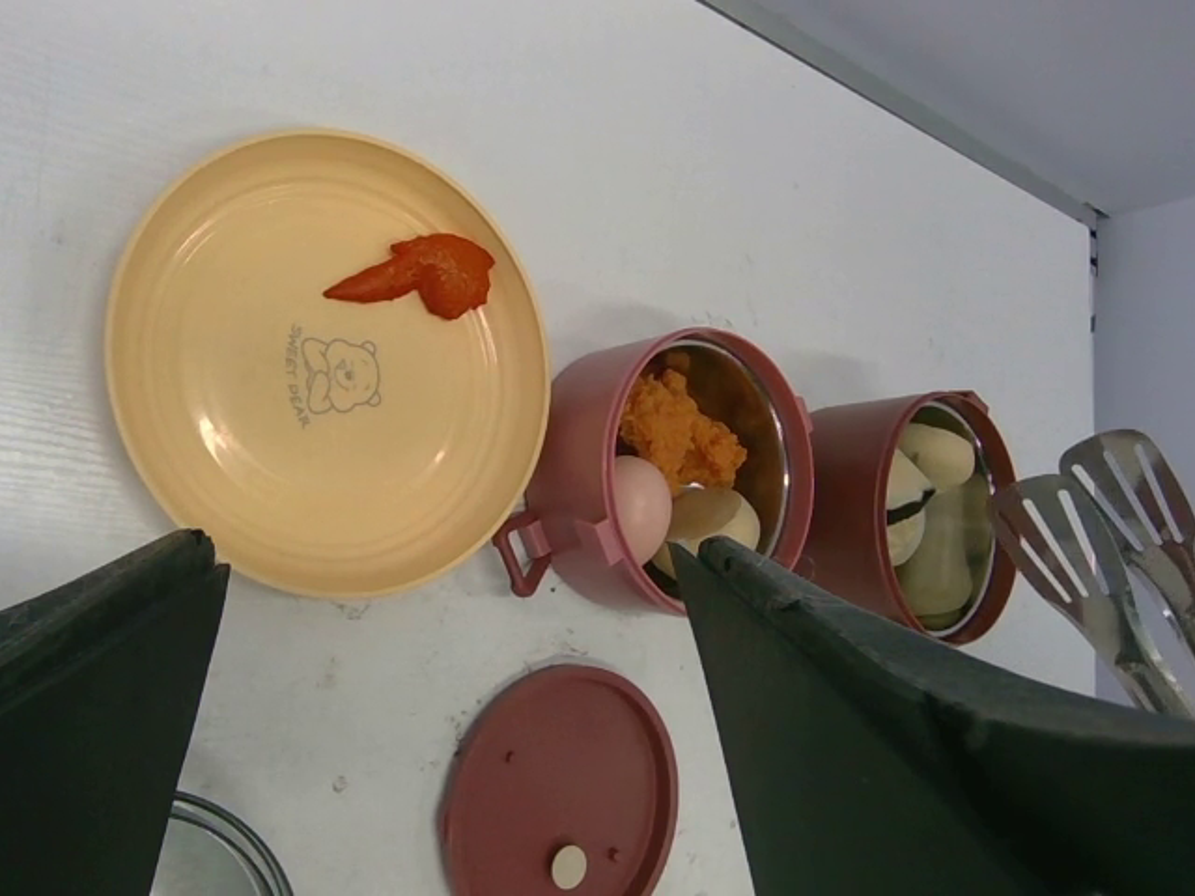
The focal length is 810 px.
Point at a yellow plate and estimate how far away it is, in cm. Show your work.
Position in the image: (335, 420)
Edge pixels: (144, 219), (512, 505)
Size in pixels = sqrt((512 - 144)**2 + (505 - 219)**2) = 466 px
Real size ~ 19.6 cm
Depth = focal length * real size / size in pixels = 810 * 19.6 / 466 = 34.1 cm
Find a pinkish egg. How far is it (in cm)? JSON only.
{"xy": [641, 495], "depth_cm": 40.0}
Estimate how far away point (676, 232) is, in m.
0.486
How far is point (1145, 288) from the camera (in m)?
0.799
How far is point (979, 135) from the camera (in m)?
0.682
